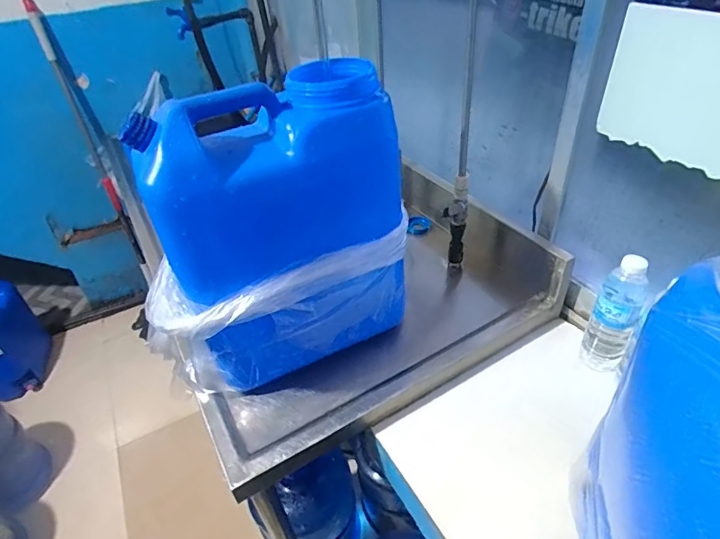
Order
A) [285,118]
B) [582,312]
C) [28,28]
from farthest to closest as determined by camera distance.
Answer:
1. [28,28]
2. [582,312]
3. [285,118]

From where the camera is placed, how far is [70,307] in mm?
2342

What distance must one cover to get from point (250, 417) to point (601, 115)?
68.8cm

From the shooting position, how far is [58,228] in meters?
2.235

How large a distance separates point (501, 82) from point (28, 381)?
2.184 m

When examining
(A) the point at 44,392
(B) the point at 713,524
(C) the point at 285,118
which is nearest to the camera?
(B) the point at 713,524

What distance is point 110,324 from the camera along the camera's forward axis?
87.13 inches

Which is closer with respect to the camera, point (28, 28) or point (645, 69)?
point (645, 69)

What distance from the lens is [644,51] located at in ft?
1.874

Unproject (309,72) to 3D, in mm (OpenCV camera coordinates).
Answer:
(-65, -253, 576)

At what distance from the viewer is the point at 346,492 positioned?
111.1cm

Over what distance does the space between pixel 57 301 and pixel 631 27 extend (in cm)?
279.3

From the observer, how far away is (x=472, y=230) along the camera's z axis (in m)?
0.939

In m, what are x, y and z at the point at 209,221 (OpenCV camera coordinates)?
(-0.174, -0.055, 0.519)

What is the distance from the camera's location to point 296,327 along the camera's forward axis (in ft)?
2.088

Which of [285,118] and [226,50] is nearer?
[285,118]

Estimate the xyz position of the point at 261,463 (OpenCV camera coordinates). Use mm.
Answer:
(-133, 263, 610)

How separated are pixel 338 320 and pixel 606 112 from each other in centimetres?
48.8

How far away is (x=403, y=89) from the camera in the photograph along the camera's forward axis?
134.0 cm

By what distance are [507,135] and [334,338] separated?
519 mm

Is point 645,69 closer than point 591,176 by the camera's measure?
Yes

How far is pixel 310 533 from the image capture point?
1.045m

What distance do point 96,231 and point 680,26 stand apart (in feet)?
7.702
